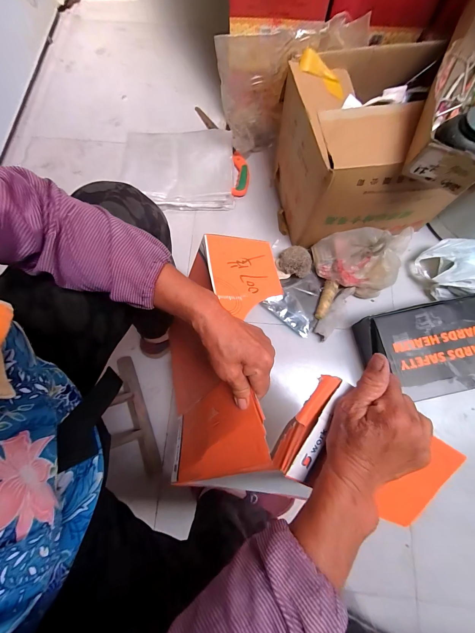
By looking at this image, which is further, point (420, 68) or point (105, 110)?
point (105, 110)

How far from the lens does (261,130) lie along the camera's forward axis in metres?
0.85

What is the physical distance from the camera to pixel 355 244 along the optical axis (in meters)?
0.69

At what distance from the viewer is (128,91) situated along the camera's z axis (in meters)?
0.96

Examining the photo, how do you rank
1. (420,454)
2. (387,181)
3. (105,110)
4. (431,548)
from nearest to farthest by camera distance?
(420,454) → (387,181) → (431,548) → (105,110)

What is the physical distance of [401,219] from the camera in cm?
68.6

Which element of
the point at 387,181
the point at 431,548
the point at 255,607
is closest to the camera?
the point at 255,607

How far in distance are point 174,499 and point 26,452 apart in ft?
1.66

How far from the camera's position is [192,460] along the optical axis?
1.383 feet

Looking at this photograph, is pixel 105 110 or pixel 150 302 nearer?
pixel 150 302

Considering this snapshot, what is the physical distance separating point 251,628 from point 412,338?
605 millimetres

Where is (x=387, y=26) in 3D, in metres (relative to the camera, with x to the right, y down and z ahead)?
(0.385, -0.746, 0.676)

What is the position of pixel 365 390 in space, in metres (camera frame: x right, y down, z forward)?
(0.120, 0.069, 0.246)

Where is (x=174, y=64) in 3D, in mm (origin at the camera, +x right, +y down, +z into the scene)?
(-241, -969, 1013)

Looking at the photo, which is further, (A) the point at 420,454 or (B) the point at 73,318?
(B) the point at 73,318

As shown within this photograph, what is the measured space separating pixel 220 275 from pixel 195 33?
52.72 inches

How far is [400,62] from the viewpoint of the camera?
628 mm

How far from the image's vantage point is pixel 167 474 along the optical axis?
62.8 cm

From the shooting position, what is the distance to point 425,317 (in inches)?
24.65

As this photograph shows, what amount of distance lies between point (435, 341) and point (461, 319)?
88mm

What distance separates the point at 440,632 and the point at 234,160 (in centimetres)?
128.9

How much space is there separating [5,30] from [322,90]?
1194 millimetres

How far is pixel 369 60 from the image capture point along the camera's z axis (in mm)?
623
